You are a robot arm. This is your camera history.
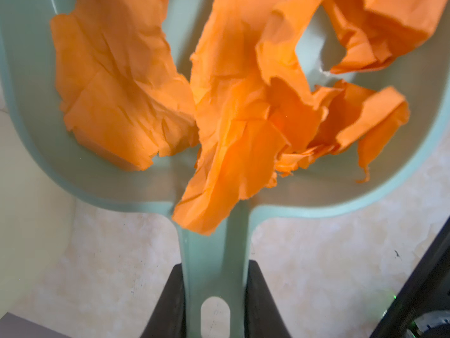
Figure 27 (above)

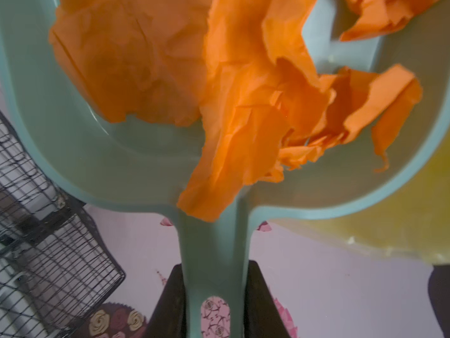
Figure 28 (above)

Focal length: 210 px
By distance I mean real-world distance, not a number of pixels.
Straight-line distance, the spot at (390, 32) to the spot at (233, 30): 6.1 cm.
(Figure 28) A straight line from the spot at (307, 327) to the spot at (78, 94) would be 33.2 cm long.
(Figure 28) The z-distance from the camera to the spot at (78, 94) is 9.4 cm.
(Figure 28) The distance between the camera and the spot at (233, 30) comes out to 6.4 cm.
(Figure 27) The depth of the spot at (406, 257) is 24.8 cm.
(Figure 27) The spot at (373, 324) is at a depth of 29.7 cm.
